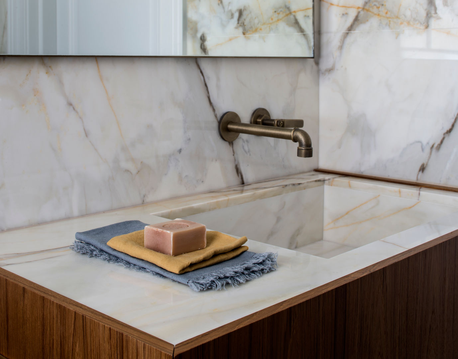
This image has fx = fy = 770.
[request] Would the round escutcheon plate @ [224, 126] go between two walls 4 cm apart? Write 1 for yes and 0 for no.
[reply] 0
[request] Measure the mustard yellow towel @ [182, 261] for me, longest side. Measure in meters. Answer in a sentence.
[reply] The longest visible dimension of the mustard yellow towel @ [182, 261] is 0.171 m.
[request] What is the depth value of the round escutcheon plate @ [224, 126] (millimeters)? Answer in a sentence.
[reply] The round escutcheon plate @ [224, 126] is at a depth of 1373 mm.
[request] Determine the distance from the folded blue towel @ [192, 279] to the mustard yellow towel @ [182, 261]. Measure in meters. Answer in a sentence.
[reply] The mustard yellow towel @ [182, 261] lies at a distance from the folded blue towel @ [192, 279] of about 0.031 m.
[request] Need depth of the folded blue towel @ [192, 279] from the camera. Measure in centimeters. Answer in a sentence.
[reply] The camera is separated from the folded blue towel @ [192, 279] by 90.0 cm.
